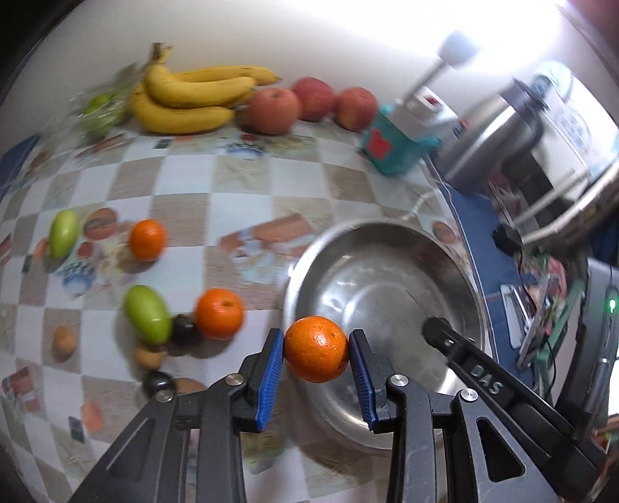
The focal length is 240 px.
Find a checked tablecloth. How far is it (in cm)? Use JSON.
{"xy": [186, 201], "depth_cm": 21.2}
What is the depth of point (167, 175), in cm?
21.5
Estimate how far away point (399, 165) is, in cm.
30.3
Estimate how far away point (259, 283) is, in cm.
20.8
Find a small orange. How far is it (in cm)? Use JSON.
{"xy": [316, 349], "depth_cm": 10.5}
